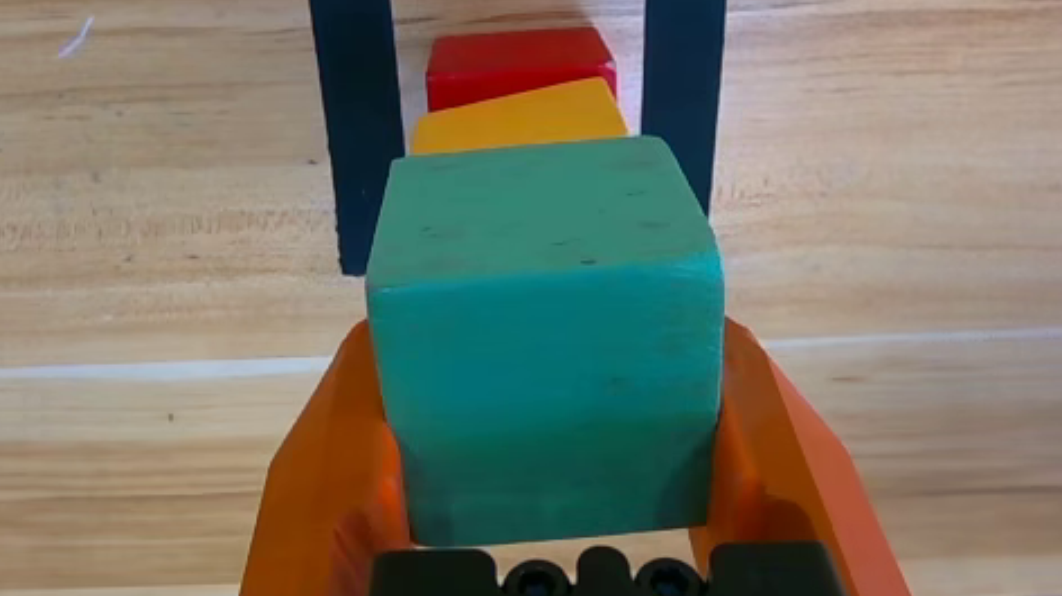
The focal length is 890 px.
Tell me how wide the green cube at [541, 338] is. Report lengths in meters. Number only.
0.042
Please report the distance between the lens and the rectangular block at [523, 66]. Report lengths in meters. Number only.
0.189
